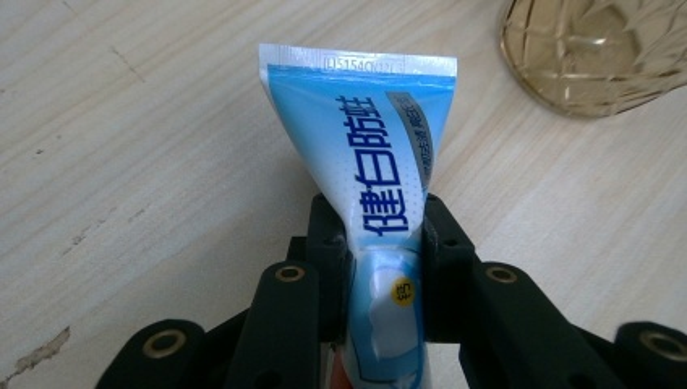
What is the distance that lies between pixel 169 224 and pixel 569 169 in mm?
155

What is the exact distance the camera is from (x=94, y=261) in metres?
0.114

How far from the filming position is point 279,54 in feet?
0.294

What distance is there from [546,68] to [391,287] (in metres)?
0.114

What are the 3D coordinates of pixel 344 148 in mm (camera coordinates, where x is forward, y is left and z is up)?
(83, 0, 11)

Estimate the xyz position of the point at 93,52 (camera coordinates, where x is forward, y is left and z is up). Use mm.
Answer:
(129, 92, 52)

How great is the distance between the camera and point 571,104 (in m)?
0.141

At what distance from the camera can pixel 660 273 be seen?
5.47 inches

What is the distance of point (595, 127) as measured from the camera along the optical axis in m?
0.149

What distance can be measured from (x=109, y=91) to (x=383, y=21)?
109 millimetres

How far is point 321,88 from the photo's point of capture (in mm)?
89

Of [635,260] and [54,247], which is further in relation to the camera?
[635,260]

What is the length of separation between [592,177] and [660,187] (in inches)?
1.24

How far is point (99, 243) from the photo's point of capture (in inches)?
4.52

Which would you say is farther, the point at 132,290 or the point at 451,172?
the point at 451,172

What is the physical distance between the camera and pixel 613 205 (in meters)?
0.143

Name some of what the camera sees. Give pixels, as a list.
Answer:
- glass mug [595,52]

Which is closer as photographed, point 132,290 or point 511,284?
point 511,284
